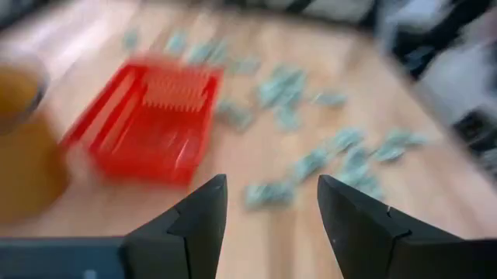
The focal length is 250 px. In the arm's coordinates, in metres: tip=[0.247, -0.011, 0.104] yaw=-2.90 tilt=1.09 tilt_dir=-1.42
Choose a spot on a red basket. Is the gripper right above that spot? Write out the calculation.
Red basket: at (142, 128)
Going straight down, the gripper lands at: (241, 260)
Gap right in the picture: about -0.102 m
Gap up in the picture: about 0.115 m
Picture right, in the arm's axes = (cos(yaw), sin(yaw)) = (cos(-2.90), sin(-2.90)) = (-0.971, -0.239)
Picture up, in the arm's axes = (-sin(yaw), cos(yaw)) = (0.239, -0.971)
Move = gap right * picture right + gap up * picture up = -0.102 * (-0.971, -0.239) + 0.115 * (0.239, -0.971) = (0.127, -0.087) m
Target = tip + move = (0.247, -0.011) + (0.127, -0.087) = (0.374, -0.098) m
Length of the move = sqrt(0.127^2 + (-0.087)^2) = 0.154 m
Lined up (within 0.02 m)? 0.154 >= 0.02, so no
